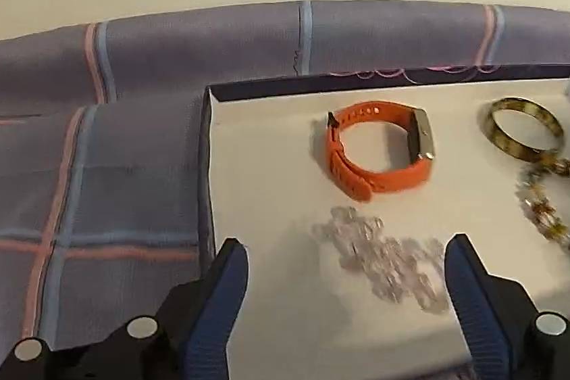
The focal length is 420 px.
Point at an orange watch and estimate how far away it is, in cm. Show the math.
Position in the image: (358, 183)
Edges: (327, 162), (430, 132)
Apparent size = sqrt((430 - 327)**2 + (162 - 132)**2) = 107 px
Real size ~ 6.1 cm
Distance = focal length * real size / apparent size = 420 * 6.1 / 107 = 23.9 cm
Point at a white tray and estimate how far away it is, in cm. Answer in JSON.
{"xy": [313, 330], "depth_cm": 16.8}
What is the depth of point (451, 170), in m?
0.249
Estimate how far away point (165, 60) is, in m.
0.296
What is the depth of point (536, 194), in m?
0.237
